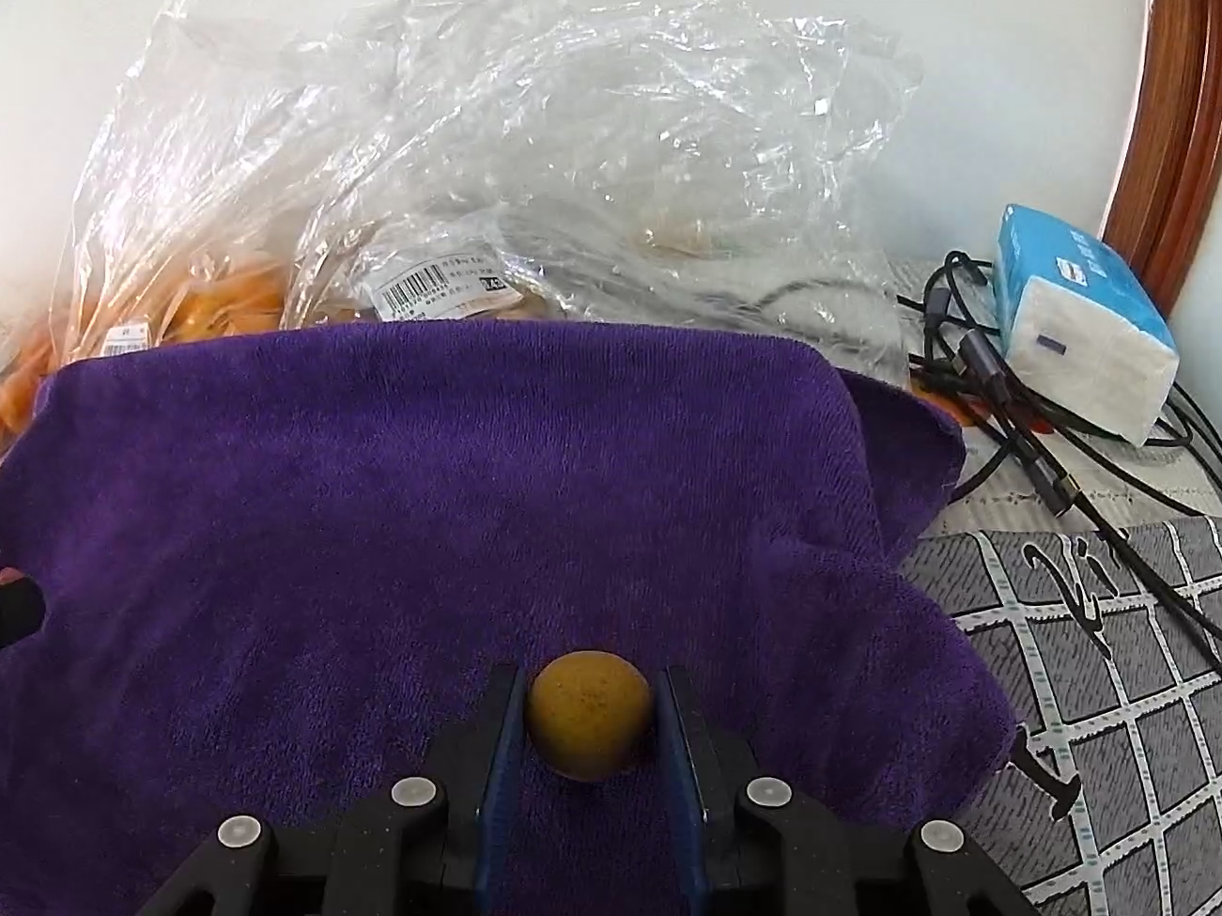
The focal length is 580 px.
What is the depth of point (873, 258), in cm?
21.7
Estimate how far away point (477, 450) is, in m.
0.179
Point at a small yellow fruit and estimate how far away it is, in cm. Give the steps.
Location: (587, 703)
Endpoints: (562, 773), (611, 654)
Span in the image = √((611 − 562)² + (773 − 654)²) = 129 px
Actual span ≈ 2.7 cm
Depth = focal length × actual span ÷ span in the image = 580 × 2.7 ÷ 129 = 12.1 cm
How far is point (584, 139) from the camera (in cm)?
19.9
